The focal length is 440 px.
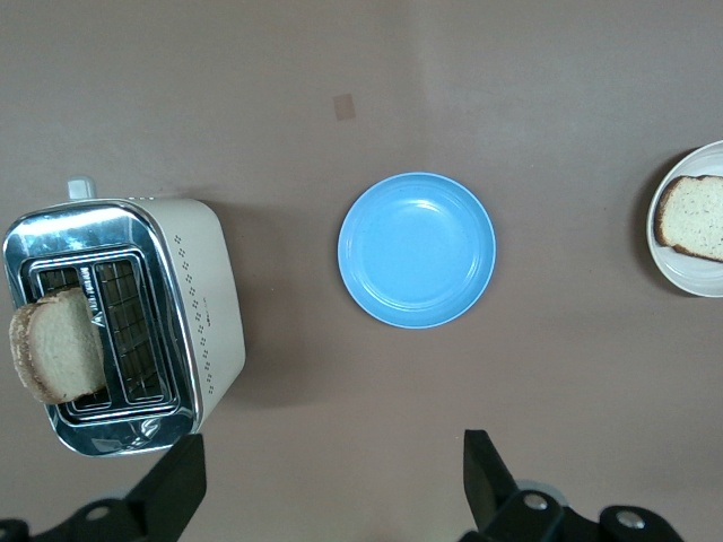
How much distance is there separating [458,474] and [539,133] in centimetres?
48.4

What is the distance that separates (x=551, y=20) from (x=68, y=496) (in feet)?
3.042

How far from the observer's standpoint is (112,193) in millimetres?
563

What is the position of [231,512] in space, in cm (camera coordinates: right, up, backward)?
(-20.0, -35.2, -64.7)

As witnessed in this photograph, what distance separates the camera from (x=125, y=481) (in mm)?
638

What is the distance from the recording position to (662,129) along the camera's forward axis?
1.798ft

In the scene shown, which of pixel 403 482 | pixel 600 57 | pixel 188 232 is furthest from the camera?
pixel 403 482

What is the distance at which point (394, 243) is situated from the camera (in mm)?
566

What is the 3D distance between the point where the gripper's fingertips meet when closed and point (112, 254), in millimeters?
326

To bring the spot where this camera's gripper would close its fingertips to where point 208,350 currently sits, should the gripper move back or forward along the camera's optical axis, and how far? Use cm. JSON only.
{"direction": "forward", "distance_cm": 29.1}

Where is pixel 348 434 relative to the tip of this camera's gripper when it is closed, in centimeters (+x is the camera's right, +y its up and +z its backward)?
(-1.3, -16.4, -45.9)

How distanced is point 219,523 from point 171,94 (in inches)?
23.94

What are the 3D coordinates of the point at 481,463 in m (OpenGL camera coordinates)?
(0.034, -0.054, -0.125)

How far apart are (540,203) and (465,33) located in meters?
0.230

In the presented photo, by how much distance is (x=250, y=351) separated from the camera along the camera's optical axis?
1.972ft

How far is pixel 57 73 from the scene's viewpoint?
538 mm

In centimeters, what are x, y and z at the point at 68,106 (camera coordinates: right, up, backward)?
(-37.2, 21.2, -54.5)

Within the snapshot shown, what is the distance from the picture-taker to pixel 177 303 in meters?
0.409

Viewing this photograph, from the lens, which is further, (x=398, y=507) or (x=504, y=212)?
(x=398, y=507)

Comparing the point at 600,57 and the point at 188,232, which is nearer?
the point at 188,232

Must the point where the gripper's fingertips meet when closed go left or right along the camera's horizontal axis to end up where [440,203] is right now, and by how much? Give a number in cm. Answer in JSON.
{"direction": "right", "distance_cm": 10.5}

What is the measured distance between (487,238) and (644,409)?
0.343 meters

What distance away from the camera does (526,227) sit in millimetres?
571

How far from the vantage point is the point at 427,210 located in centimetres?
55.8

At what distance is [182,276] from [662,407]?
0.655 metres

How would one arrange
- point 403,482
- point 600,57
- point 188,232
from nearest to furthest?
point 188,232 < point 600,57 < point 403,482

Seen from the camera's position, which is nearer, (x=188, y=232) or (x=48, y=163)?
(x=188, y=232)
